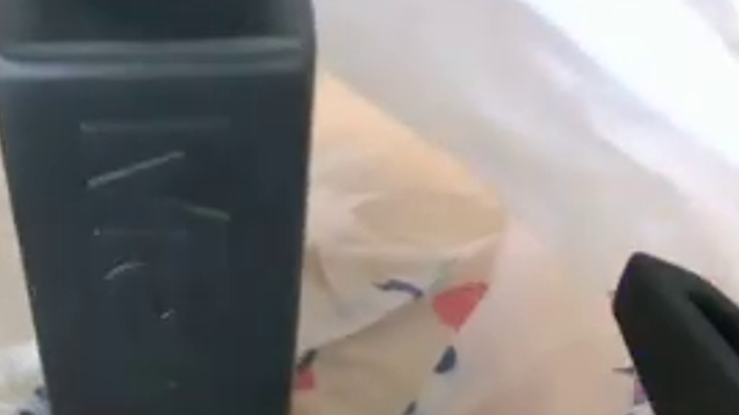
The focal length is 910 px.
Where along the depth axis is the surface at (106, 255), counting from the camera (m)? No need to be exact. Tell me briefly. Approximately 0.09 meters.
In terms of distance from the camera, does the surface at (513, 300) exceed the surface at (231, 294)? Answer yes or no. Yes
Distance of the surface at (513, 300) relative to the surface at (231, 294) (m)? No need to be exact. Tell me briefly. Best guess: 0.10 meters.
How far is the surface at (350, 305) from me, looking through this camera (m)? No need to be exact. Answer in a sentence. I'd say 0.20 meters.
